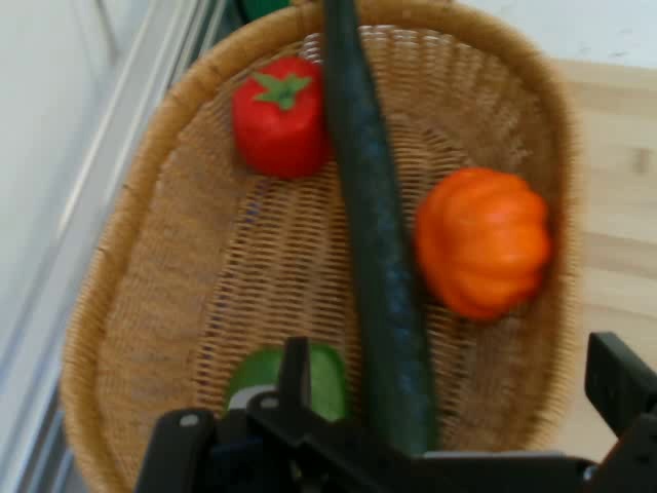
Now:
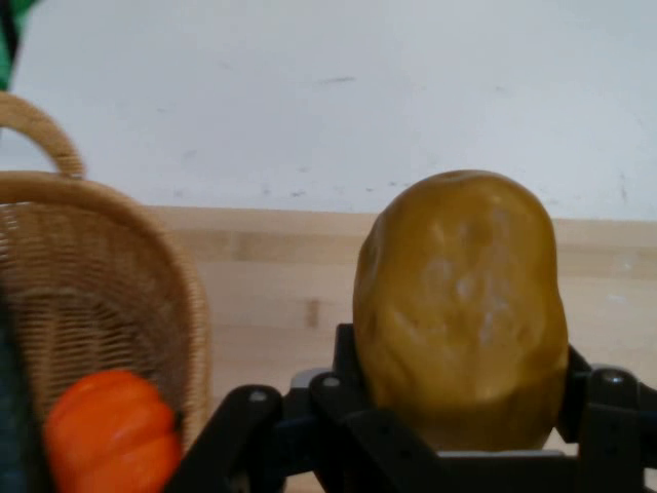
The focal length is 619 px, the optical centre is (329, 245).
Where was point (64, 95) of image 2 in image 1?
out of view
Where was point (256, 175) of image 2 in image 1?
[572, 32]
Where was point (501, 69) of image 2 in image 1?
out of view
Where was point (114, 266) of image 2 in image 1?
[453, 94]
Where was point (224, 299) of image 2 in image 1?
hidden
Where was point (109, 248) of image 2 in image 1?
[453, 75]
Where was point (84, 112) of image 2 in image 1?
out of view
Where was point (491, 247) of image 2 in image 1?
out of view
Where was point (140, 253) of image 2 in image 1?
[490, 79]
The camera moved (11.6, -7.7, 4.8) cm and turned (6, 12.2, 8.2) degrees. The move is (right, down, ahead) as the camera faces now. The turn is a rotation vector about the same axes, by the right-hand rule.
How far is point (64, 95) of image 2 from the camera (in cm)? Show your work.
Match in image 1: out of view, so can't triangulate
Depth ≈ 55.3 cm
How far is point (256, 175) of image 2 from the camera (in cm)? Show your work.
Match in image 1: (572, 32)
Lens distortion: small
With the camera's turn undone = (572, 32) rotated by (-6, -12.2, -8.2) degrees = (400, 91)
Shift in x = 400 - 256 = 144 px
Pixels from centre = 400 - 329 = 71 px
Depth = (focal length * move right - pixels from centre * move ahead) / shift = (619 * 11.6 - 71 * 4.8) / 144 = (7180.4 - 340.8) / 144 = 6839.6 / 144 = 47.5 cm
